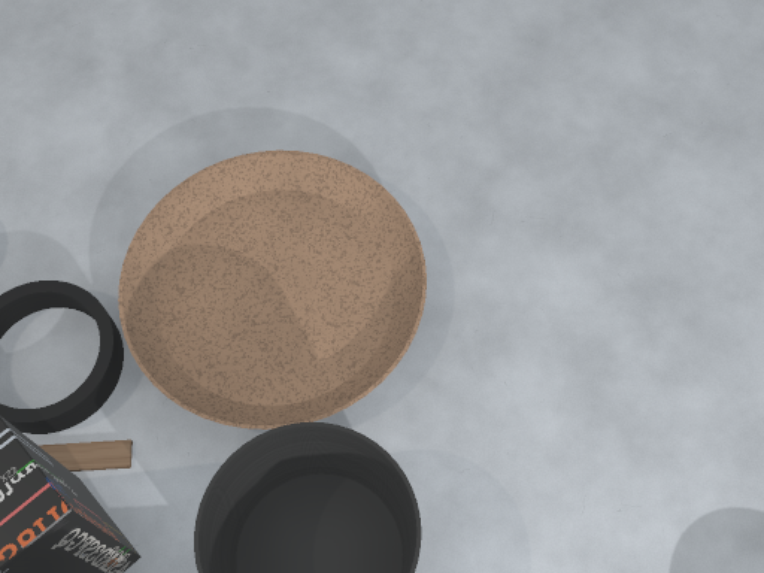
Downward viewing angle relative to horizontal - 65°
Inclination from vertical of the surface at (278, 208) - 90°
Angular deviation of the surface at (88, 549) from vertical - 0°
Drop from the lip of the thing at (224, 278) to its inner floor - 17 millimeters
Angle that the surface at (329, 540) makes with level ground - 0°
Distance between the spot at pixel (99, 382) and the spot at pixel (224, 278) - 103 millimeters
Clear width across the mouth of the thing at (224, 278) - 187 millimeters
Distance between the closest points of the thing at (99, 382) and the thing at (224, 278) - 6 millimeters
